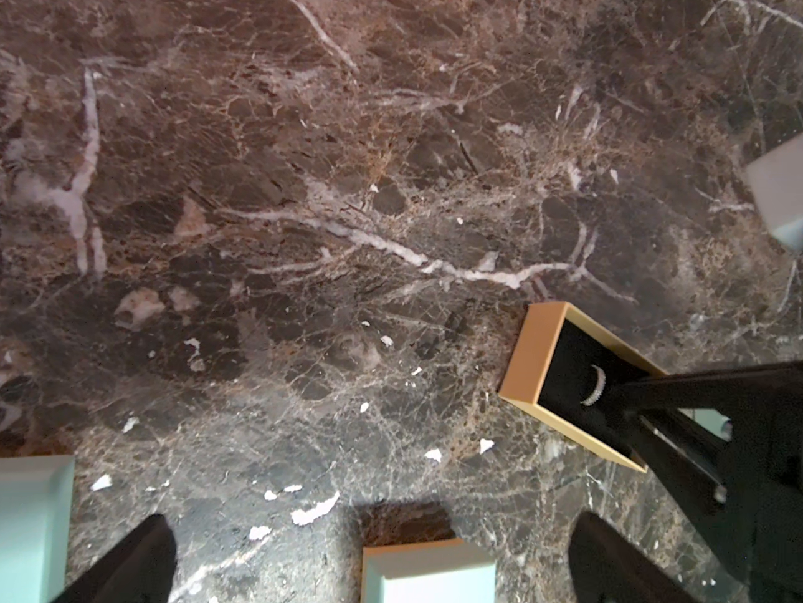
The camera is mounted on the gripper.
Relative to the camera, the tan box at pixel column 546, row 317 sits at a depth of 21 cm.
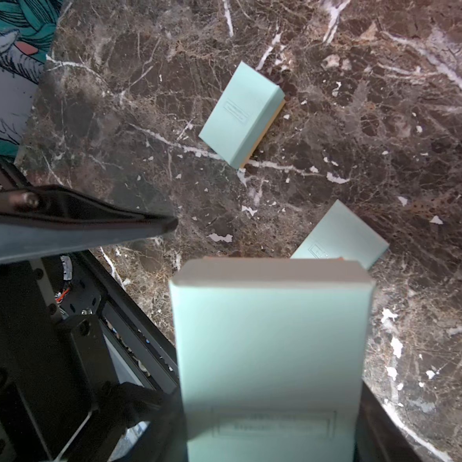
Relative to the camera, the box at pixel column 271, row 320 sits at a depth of 7 cm.
